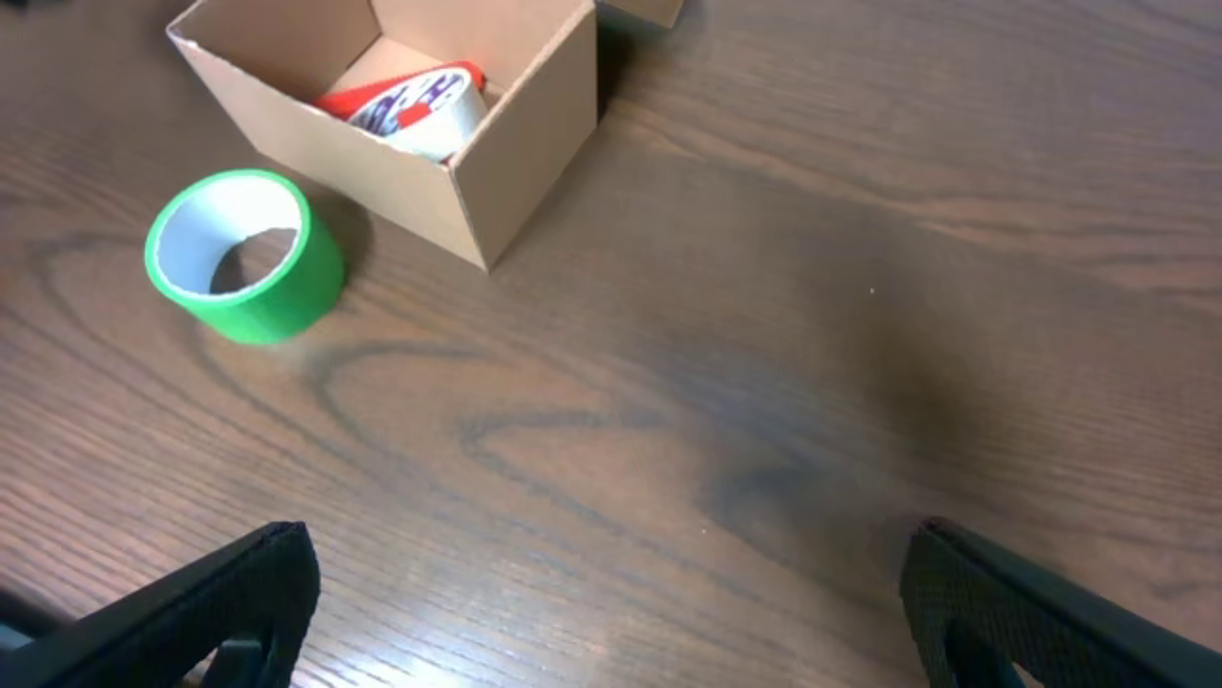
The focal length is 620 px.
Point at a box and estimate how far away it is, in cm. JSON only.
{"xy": [518, 134], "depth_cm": 33.0}
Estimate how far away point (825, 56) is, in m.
0.453
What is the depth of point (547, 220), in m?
0.396
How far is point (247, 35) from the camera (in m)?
0.362
